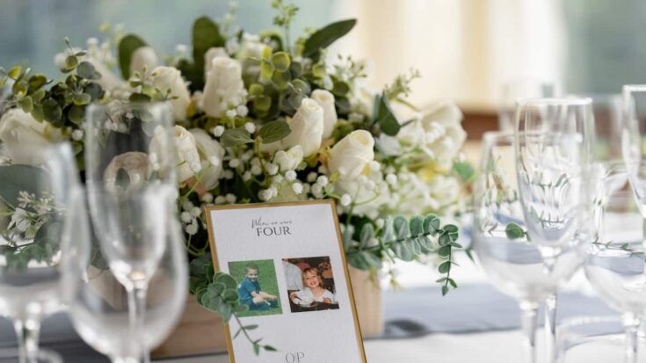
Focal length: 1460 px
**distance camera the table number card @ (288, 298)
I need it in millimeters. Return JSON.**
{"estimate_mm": 1058}

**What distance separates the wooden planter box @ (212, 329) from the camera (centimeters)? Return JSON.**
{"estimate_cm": 116.2}

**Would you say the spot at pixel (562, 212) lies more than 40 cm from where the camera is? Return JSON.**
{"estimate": true}

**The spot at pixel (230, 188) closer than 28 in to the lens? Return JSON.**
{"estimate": false}

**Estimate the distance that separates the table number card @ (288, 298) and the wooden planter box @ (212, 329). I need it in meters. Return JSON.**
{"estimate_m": 0.125}

